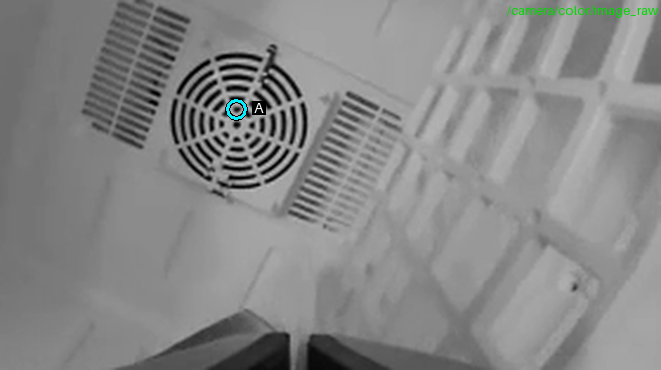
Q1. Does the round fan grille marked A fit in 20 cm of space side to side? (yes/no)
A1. yes

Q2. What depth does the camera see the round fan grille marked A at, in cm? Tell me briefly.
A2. Around 19.9 cm.

